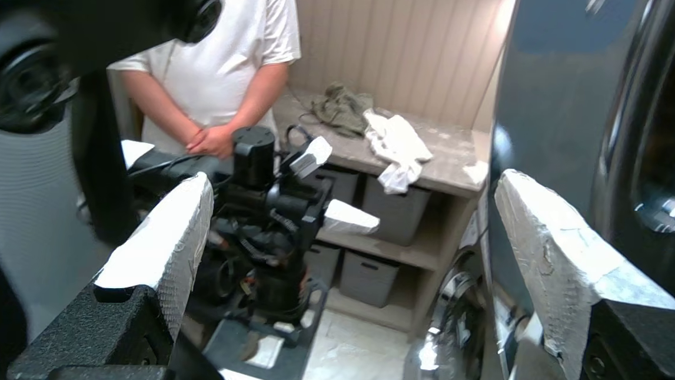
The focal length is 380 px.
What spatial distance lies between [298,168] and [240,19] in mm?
718

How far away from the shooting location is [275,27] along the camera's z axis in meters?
1.083

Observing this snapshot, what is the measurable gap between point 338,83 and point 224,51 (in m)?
0.561

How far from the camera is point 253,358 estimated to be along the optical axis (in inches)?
22.16

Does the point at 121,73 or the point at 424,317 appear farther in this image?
the point at 424,317

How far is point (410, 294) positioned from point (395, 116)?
0.807 m

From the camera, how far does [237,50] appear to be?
104.1 centimetres

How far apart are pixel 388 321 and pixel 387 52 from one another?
3.745 ft

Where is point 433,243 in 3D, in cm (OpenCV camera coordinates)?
(37.5, 20.8, 152.2)

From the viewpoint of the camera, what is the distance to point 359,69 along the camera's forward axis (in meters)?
1.585

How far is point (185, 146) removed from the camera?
106.4 centimetres

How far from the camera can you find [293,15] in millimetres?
1134

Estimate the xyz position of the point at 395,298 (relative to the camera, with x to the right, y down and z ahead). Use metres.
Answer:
(0.263, 0.500, 1.772)

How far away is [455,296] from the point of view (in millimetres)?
1172

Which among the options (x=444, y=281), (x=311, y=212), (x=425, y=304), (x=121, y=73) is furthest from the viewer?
(x=425, y=304)

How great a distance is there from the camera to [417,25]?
1453 millimetres

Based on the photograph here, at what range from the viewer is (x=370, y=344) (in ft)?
5.390

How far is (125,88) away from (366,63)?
0.905m

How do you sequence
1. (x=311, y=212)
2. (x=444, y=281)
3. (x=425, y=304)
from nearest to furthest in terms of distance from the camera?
1. (x=311, y=212)
2. (x=444, y=281)
3. (x=425, y=304)

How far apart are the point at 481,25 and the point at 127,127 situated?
49.98 inches

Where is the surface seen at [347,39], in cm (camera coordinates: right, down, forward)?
(3.7, -59.7, 153.8)

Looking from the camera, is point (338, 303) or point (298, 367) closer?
point (298, 367)

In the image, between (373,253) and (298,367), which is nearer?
(298,367)
